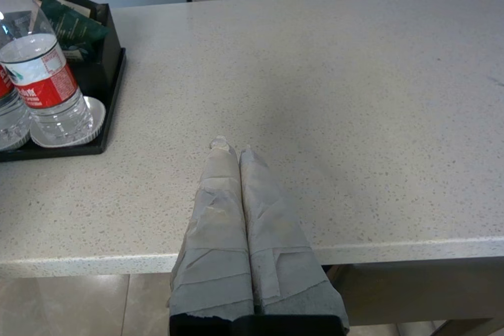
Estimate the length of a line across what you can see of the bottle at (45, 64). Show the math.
Real span ≈ 5.9 cm
Edge pixels: (12, 81), (63, 55)
Span in pixels = √((63 - 12)² + (81 - 55)²) = 57 px
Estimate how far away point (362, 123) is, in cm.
37.2
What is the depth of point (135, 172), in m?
0.339
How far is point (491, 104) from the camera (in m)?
0.381
